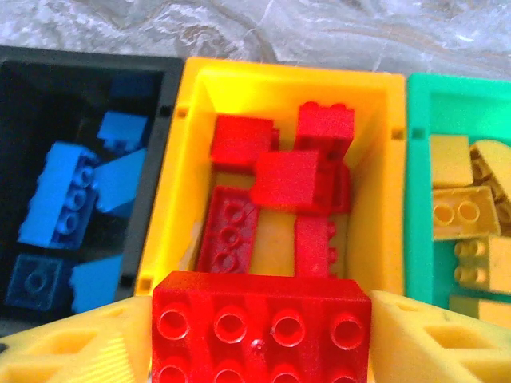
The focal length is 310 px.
(1) If a lamp at the camera lit two equally pale objects, which would get more light, the blue brick @ (61, 205) or the red lego @ (229, 327)?
Solution: the red lego
(2) Working rightmost-first in the camera view, which should be grasped before the other, the blue brick @ (61, 205) or the yellow brick @ (451, 167)?
Solution: the yellow brick
(3) If the yellow brick @ (451, 167) were perfectly sharp in this shot, would any blur on the red lego @ (229, 327) come from it being behind the focus or in front of the focus?
Solution: in front of the focus
(4) To drag a cursor across this photo from the red lego @ (229, 327) to the blue brick @ (61, 205), which way would you move the mouse, right or left?
Solution: left
